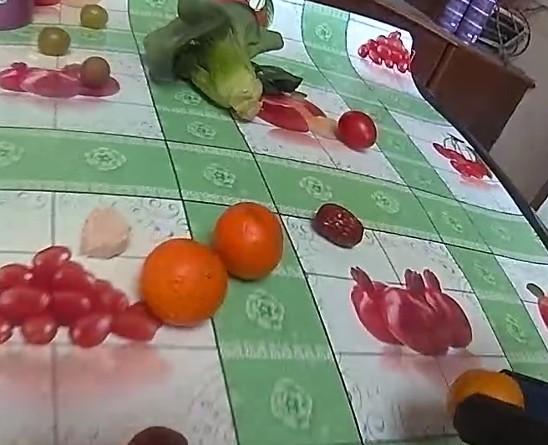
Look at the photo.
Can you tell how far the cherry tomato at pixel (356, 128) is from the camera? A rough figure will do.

About 0.40 m.

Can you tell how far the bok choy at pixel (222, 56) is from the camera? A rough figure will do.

About 0.36 m.

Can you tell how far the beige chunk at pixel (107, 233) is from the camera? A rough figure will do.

About 0.22 m.

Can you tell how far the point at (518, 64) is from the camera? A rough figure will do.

About 1.56 m.

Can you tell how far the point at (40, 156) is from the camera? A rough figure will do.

About 0.26 m.

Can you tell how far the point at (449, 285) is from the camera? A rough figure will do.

About 0.32 m.

